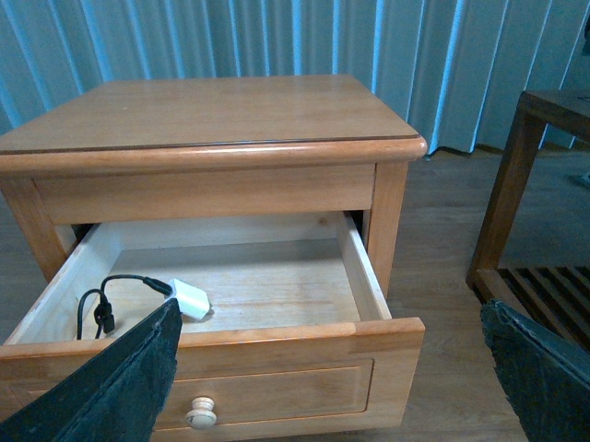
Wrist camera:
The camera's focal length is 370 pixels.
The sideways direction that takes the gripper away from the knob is right.
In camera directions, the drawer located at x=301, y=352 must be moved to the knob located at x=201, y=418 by 3.2 inches left, 2.3 inches down and 0.3 inches forward.
